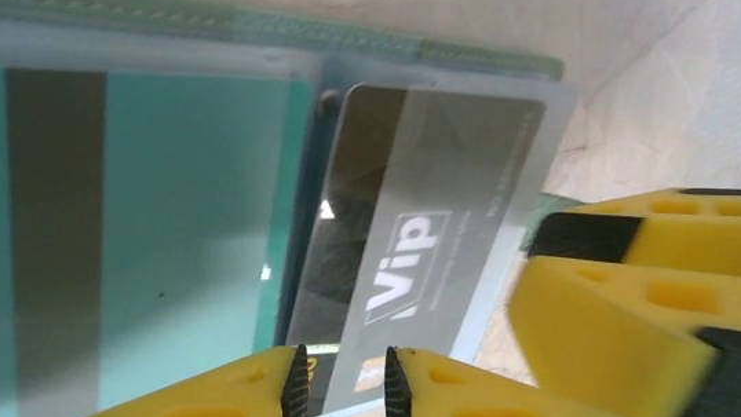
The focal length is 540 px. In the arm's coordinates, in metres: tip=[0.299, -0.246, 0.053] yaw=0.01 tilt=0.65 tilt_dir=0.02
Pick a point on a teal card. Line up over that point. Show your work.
Teal card: at (172, 238)
Spot straight below the gripper: (270, 298)
Offset right in the image: about -0.018 m
Offset up in the image: about 0.021 m
Image right, in the arm's axes = (cos(yaw), sin(yaw)) = (cos(0.01), sin(0.01)) = (1.000, 0.010)
Image up, in the arm's axes = (-sin(yaw), cos(yaw)) = (-0.010, 1.000)
Move = offset right * image right + offset up * image up = -0.018 * (1.000, 0.010) + 0.021 * (-0.010, 1.000) = (-0.018, 0.021) m
Goal = tip + move = (0.299, -0.246) + (-0.018, 0.021) = (0.281, -0.225) m
Distance to move = sqrt((-0.018)^2 + 0.021^2) = 0.028 m
Already lined up (within 0.02 m)? 0.028 >= 0.02, so no
